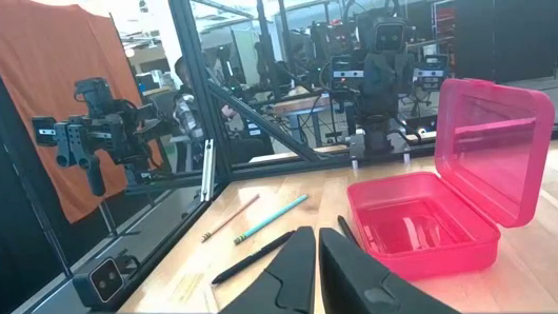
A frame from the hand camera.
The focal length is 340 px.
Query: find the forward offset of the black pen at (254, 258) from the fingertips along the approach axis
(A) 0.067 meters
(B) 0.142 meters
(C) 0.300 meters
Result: (C) 0.300 meters
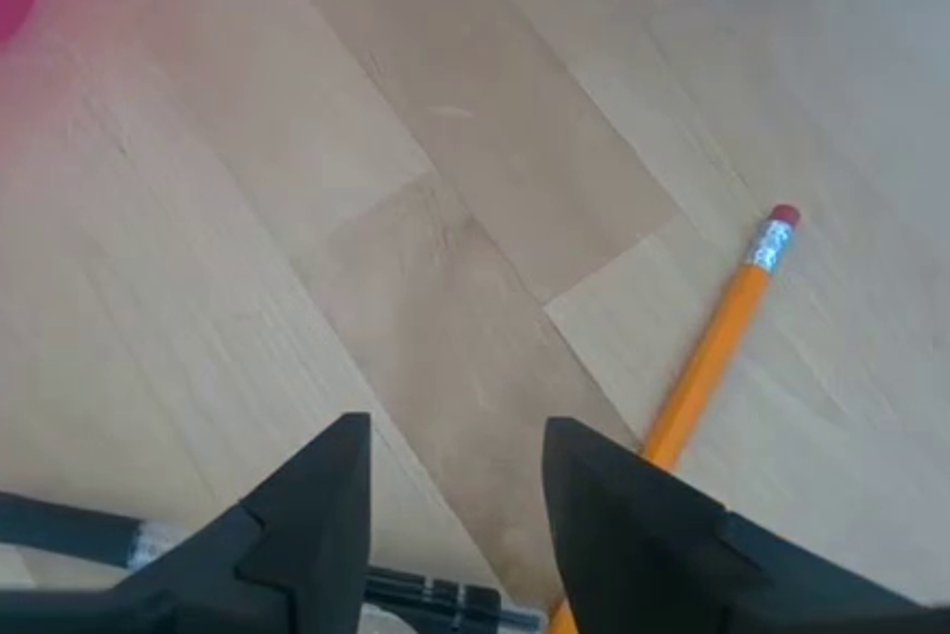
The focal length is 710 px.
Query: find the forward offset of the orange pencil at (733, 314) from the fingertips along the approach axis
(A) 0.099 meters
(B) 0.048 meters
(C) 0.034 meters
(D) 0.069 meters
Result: (D) 0.069 meters
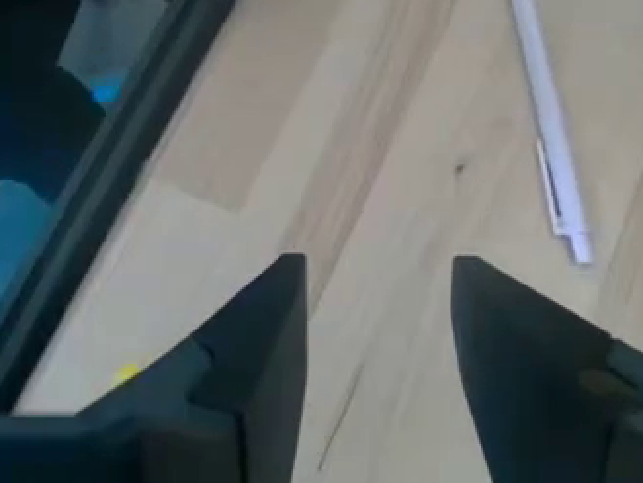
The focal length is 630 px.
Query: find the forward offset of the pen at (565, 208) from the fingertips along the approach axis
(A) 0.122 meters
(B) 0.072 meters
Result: (A) 0.122 meters
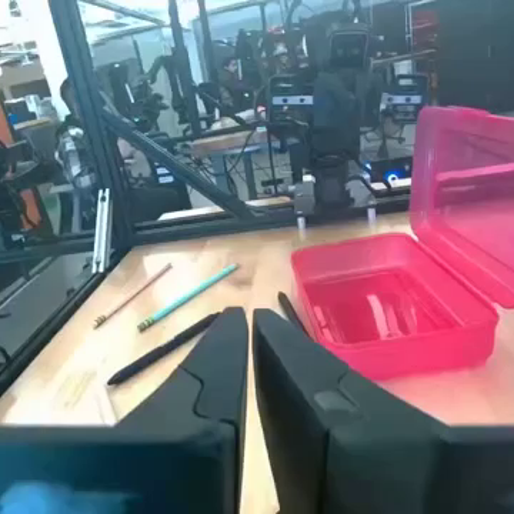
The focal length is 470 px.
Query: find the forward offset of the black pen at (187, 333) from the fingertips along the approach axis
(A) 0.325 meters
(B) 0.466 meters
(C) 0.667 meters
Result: (A) 0.325 meters
